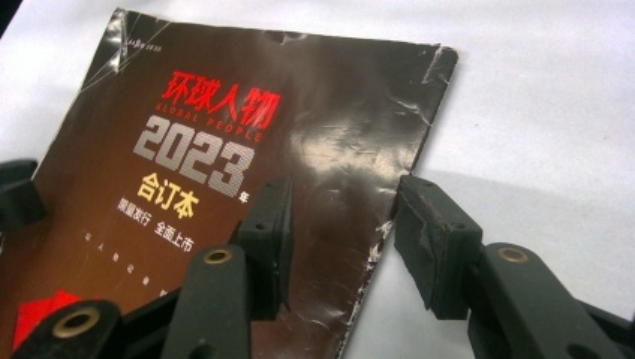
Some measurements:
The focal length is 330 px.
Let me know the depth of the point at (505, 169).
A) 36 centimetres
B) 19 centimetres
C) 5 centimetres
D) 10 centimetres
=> D) 10 centimetres
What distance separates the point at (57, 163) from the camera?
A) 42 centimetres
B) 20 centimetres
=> B) 20 centimetres
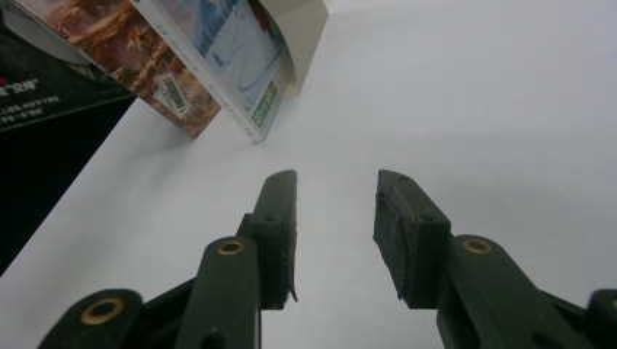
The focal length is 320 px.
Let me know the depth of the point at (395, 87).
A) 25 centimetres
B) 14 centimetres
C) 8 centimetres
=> A) 25 centimetres
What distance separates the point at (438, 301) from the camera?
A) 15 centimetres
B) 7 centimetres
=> B) 7 centimetres
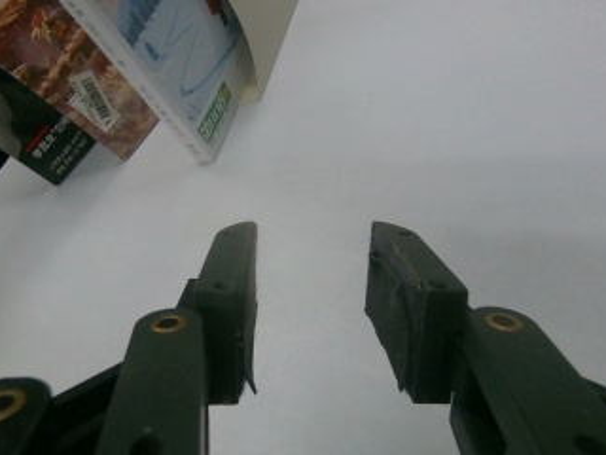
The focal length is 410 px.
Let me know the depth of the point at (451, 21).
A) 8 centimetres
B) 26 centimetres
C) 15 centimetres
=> B) 26 centimetres
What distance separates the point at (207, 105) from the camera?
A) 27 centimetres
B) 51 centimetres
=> A) 27 centimetres
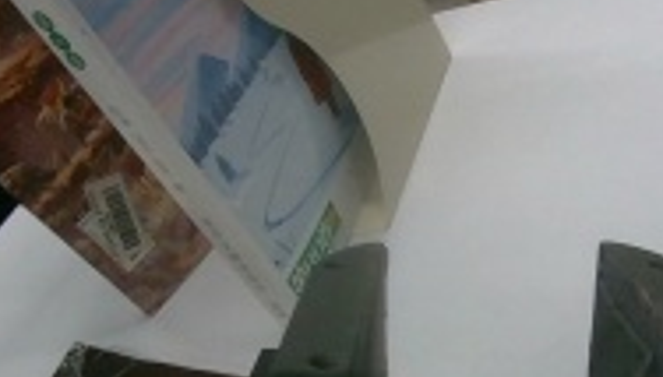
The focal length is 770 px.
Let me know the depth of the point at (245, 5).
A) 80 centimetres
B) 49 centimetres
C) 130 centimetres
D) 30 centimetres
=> D) 30 centimetres
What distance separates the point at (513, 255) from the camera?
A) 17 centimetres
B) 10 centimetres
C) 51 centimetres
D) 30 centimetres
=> D) 30 centimetres
